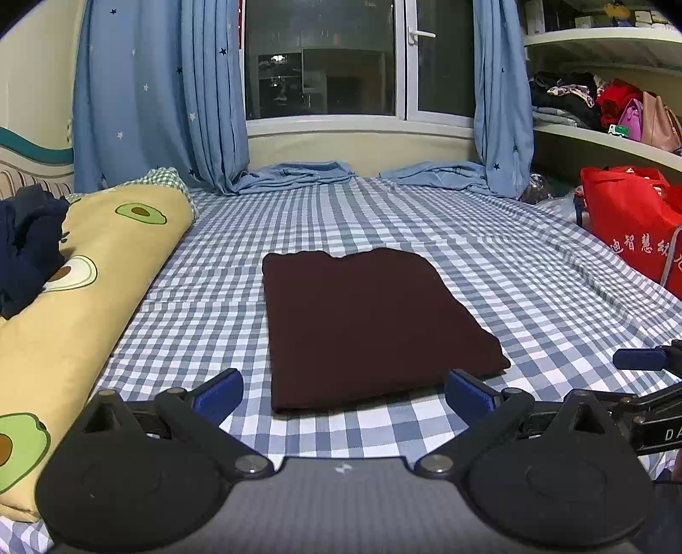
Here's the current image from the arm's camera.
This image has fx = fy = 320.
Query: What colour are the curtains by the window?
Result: Blue
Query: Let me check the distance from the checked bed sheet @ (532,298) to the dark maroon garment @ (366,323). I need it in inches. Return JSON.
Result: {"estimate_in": 13.0}
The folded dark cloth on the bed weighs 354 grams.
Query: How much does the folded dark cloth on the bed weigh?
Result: 354 grams
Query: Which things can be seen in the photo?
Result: In view are a bed with a checked sheet, a folded dark cloth, a long pillow with avocado pictures, curtains, a window, shelves with clothes and bags, a large bag with white writing, and robot grippers.
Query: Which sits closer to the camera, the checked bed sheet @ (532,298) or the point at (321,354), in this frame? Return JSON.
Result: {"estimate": "point at (321,354)"}
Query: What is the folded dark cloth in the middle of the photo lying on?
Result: The folded dark cloth is lying on a checked bed sheet.
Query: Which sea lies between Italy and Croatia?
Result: The Adriatic Sea lies between Italy and Croatia.
